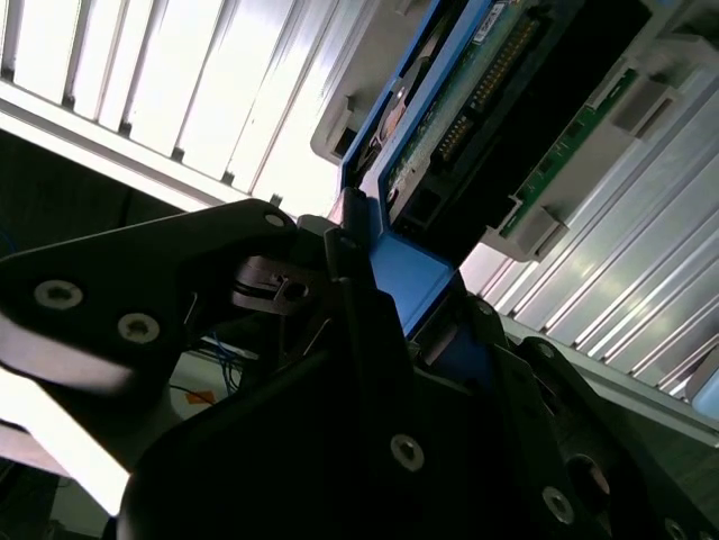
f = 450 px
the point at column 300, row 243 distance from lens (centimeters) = 11.6
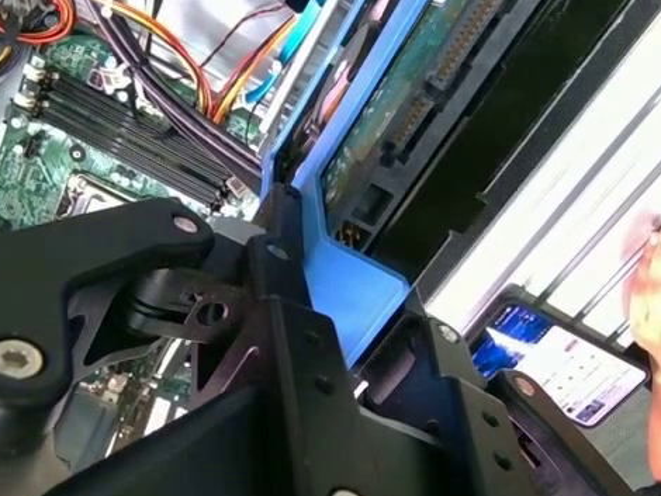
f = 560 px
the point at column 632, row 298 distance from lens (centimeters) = 45.4
